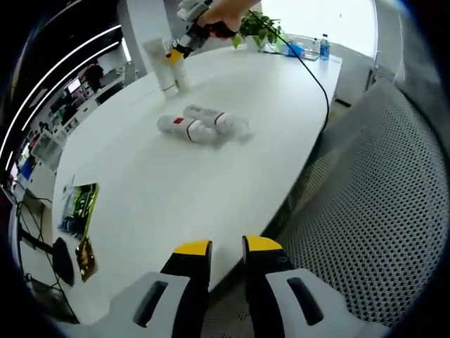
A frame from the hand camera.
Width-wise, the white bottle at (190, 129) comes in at 32 mm.
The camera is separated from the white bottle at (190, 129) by 204 mm.
